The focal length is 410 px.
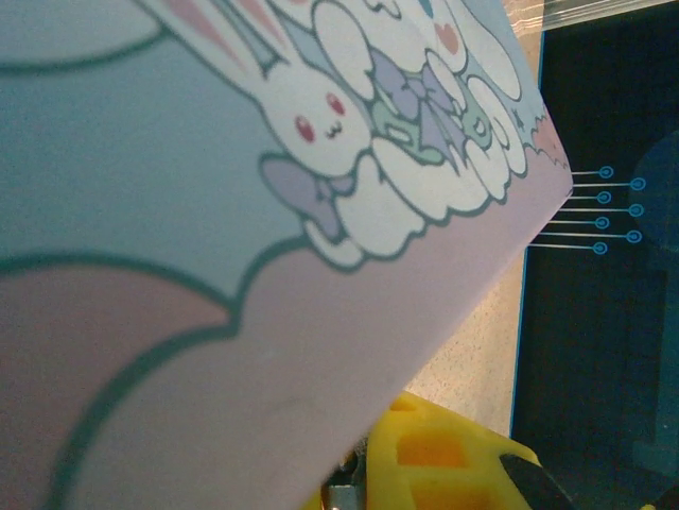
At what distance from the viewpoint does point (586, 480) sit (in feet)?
1.899

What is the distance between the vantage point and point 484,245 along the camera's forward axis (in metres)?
0.073

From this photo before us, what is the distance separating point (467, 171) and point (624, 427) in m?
0.656

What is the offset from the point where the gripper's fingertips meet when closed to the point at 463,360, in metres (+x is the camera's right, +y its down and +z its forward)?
(0.120, 0.070, 0.310)

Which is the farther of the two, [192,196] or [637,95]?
[637,95]

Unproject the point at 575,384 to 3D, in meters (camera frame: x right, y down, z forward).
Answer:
(0.344, 0.188, 0.596)

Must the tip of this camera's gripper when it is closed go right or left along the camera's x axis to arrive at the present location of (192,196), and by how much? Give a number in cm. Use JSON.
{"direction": "left", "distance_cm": 1.6}

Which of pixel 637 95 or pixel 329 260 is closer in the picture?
pixel 329 260

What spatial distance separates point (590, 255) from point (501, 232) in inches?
24.33

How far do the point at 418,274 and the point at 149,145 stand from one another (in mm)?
39

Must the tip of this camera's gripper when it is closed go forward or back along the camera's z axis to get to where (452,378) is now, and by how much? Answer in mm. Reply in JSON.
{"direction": "forward", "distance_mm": 288}

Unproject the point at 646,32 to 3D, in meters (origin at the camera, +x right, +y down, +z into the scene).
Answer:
(0.432, -0.312, 0.575)

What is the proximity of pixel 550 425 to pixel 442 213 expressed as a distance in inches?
26.47

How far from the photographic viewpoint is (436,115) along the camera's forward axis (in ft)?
0.239

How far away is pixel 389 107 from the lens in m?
0.065

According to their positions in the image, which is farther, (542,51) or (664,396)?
(542,51)

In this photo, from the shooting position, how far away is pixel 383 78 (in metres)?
0.066

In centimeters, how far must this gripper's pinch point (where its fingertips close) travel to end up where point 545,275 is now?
62.2

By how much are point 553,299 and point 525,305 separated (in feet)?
0.134

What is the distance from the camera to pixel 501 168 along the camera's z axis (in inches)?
3.32

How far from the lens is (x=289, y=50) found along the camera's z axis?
53 millimetres

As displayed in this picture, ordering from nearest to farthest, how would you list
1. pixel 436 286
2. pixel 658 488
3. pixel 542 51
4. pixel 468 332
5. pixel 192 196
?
pixel 192 196 < pixel 436 286 < pixel 468 332 < pixel 658 488 < pixel 542 51

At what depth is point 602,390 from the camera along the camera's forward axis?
0.576 m

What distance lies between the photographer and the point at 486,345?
46.4 cm

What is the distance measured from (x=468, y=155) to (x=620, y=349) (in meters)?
0.631

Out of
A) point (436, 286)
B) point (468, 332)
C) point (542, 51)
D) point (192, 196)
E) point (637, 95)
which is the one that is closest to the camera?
point (192, 196)

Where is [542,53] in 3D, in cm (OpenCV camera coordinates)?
(32.0, -31.6, 64.4)
